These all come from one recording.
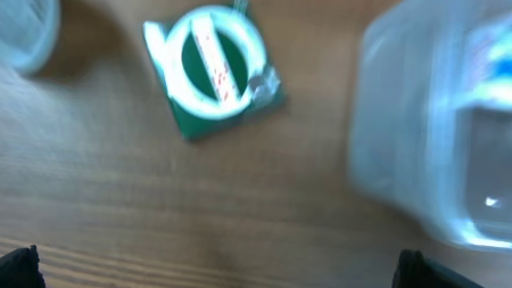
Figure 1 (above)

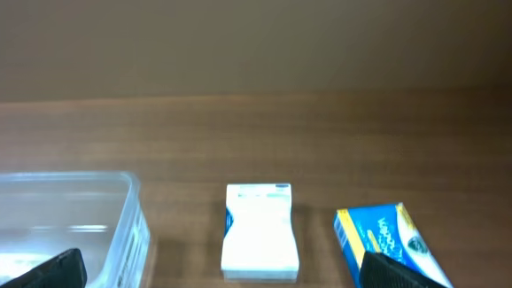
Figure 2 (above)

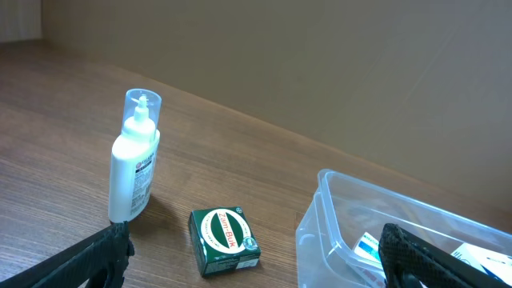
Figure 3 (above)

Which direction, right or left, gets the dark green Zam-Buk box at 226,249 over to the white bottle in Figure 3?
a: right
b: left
b: left
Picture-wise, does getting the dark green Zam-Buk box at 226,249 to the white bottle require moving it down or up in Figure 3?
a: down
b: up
b: up
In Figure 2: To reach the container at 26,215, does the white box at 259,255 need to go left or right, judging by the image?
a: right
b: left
b: left
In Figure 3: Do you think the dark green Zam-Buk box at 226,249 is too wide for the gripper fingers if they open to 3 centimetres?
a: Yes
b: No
a: Yes
